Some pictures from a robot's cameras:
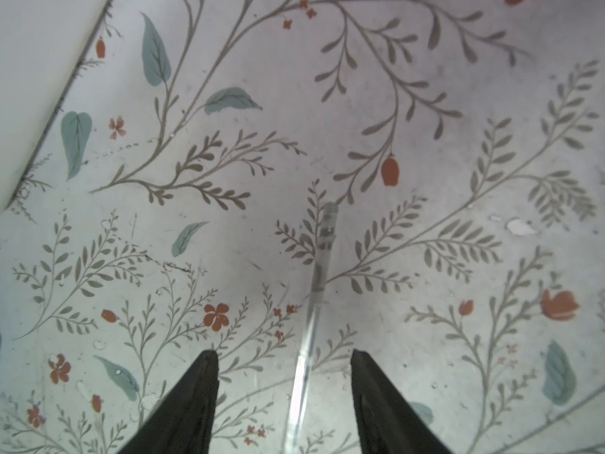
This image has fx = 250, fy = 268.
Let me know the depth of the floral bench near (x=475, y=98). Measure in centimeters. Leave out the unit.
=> 10.3
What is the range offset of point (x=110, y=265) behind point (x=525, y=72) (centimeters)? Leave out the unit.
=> 2.8
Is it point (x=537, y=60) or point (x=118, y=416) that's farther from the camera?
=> point (x=118, y=416)
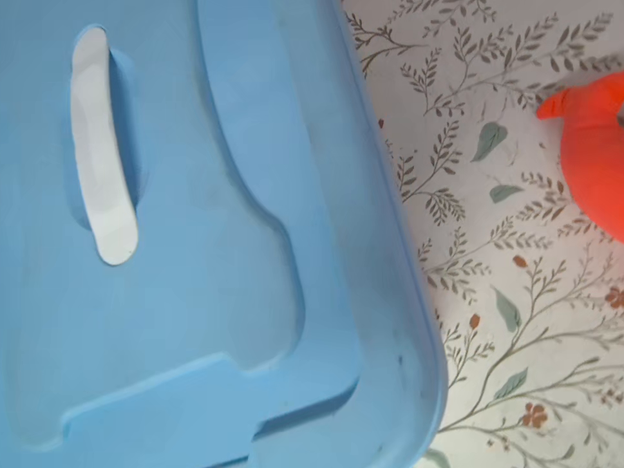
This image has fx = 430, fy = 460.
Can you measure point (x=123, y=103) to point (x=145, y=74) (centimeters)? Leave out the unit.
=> 1.7
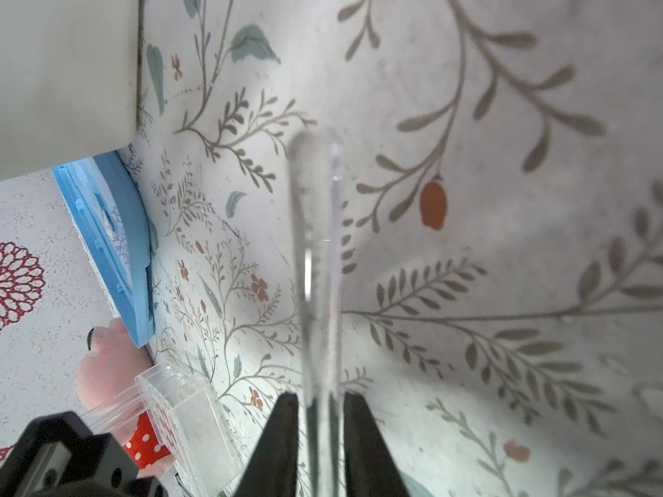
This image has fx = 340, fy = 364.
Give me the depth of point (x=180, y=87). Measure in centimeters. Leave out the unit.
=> 14.8
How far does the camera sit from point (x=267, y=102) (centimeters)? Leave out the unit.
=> 10.9
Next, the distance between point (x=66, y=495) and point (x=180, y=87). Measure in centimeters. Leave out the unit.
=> 14.7
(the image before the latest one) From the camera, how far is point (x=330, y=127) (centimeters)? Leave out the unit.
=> 16.2
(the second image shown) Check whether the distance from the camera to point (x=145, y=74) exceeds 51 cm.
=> nope
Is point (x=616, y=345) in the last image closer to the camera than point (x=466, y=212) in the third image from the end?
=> yep
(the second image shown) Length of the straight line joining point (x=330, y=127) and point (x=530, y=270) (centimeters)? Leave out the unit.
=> 19.7
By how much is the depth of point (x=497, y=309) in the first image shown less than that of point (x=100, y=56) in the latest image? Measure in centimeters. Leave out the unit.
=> 4.2
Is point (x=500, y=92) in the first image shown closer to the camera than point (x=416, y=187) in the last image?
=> nope
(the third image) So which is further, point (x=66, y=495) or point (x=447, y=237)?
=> point (x=66, y=495)
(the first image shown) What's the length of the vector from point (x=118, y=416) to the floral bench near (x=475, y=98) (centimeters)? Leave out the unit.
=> 22.6
